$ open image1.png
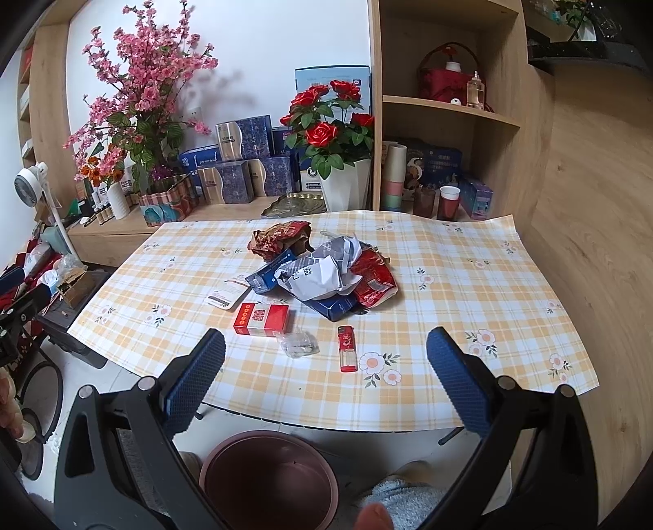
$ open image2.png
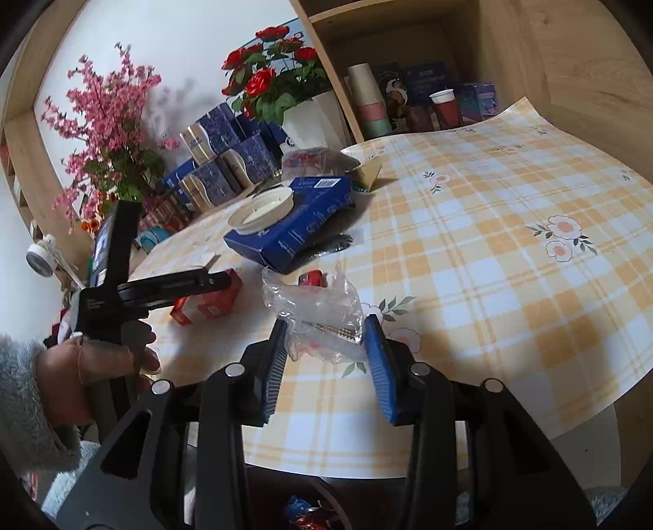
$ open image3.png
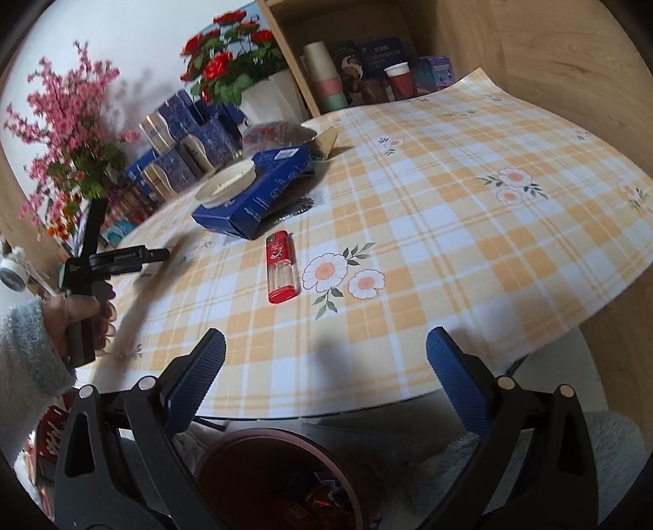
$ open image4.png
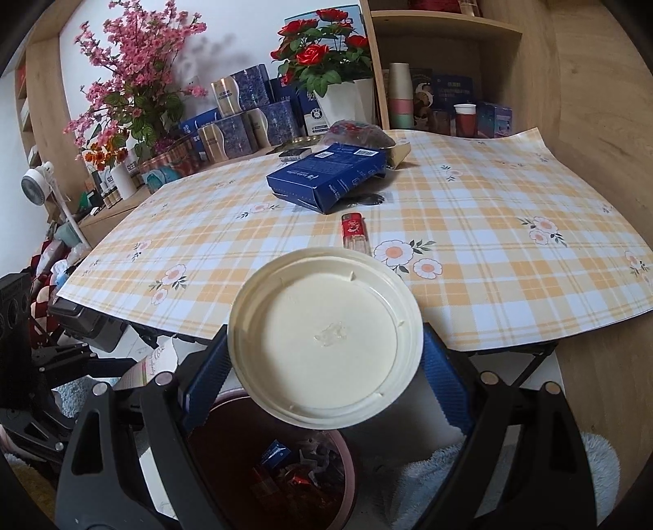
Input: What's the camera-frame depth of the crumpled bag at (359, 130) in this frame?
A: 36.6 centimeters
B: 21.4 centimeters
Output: A
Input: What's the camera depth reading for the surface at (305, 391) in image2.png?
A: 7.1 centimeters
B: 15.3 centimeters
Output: B
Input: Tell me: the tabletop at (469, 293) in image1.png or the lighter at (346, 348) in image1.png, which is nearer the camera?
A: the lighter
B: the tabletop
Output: A
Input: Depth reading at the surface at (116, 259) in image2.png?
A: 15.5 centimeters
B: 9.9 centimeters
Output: A
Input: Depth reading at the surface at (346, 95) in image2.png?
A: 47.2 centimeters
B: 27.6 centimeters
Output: A
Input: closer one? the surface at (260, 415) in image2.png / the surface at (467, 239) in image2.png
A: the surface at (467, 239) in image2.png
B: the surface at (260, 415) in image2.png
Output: B
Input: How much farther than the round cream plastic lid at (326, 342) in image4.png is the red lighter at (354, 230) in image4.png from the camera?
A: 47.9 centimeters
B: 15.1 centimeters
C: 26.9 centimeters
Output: B
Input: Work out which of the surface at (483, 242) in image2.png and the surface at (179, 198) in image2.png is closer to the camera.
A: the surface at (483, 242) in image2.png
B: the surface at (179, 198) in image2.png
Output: A
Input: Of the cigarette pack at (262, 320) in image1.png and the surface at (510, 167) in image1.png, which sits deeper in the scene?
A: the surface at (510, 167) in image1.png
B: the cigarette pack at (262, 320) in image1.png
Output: A
